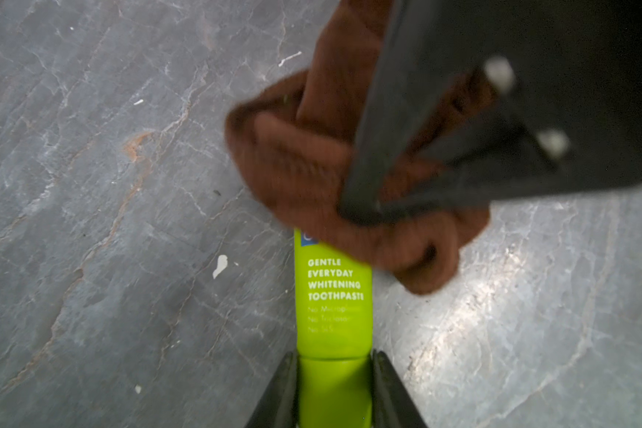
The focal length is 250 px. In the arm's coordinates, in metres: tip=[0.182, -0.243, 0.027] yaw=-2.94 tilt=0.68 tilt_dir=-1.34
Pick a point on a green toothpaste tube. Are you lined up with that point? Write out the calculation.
Green toothpaste tube: pixel (333, 302)
Going straight down, the gripper lands at: (334, 362)
Offset right in the picture ≈ 0.000 m
Offset up in the picture ≈ 0.021 m
Picture right, in the arm's axes = (cos(yaw), sin(yaw)) = (cos(-2.94), sin(-2.94)) = (-0.980, -0.200)
Picture up, in the arm's axes = (-sin(yaw), cos(yaw)) = (0.200, -0.980)
Move = offset right × picture right + offset up × picture up = 0.000 × (-0.980, -0.200) + 0.021 × (0.200, -0.980) = (0.004, -0.021) m
Goal = tip + move = (0.182, -0.243) + (0.004, -0.021) = (0.186, -0.264) m
Distance to move = √(0.004² + (-0.021)²) = 0.021 m
Lined up (within 0.02 m)? 0.021 ≥ 0.02, so no
